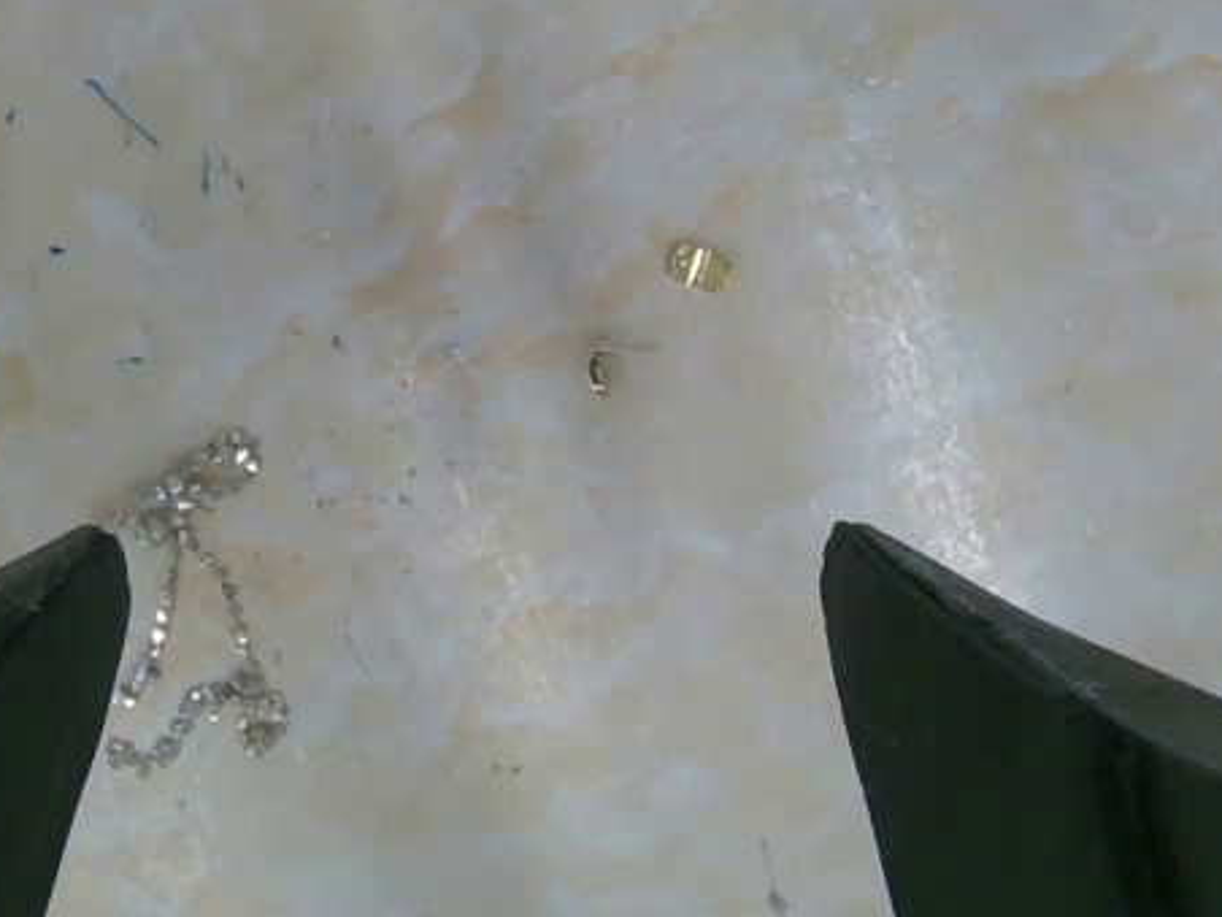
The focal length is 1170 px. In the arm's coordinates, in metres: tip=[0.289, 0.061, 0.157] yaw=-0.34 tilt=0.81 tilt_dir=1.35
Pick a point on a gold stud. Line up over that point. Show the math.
Gold stud: pixel (698, 266)
Going straight down, the gripper lands at: (554, 430)
Error right in the image ≈ 0.034 m
Error up in the image ≈ 0.041 m
Image right, in the arm's axes = (cos(yaw), sin(yaw)) = (cos(-0.34), sin(-0.34)) = (0.943, -0.333)
Image up, in the arm's axes = (-sin(yaw), cos(yaw)) = (0.333, 0.943)
Move = error right × image right + error up × image up = 0.034 × (0.943, -0.333) + 0.041 × (0.333, 0.943) = (0.046, 0.027) m
New position = tip + move = (0.289, 0.061) + (0.046, 0.027) = (0.335, 0.088) m
Distance to move = √(0.046² + 0.027²) = 0.053 m
Lined up to begin with (within 0.02 m)? 0.053 ≥ 0.02, so no
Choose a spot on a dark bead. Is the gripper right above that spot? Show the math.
Dark bead: pixel (604, 371)
Going straight down, the gripper lands at: (554, 430)
Error right in the image ≈ 0.013 m
Error up in the image ≈ 0.015 m
Image right, in the arm's axes = (cos(yaw), sin(yaw)) = (cos(-0.34), sin(-0.34)) = (0.943, -0.333)
Image up, in the arm's axes = (-sin(yaw), cos(yaw)) = (0.333, 0.943)
Move = error right × image right + error up × image up = 0.013 × (0.943, -0.333) + 0.015 × (0.333, 0.943) = (0.017, 0.010) m
New position = tip + move = (0.289, 0.061) + (0.017, 0.010) = (0.306, 0.071) m
Distance to move = √(0.017² + 0.010²) = 0.01972 m
Lined up (within 0.02 m)? 0.01972 < 0.02, so yes
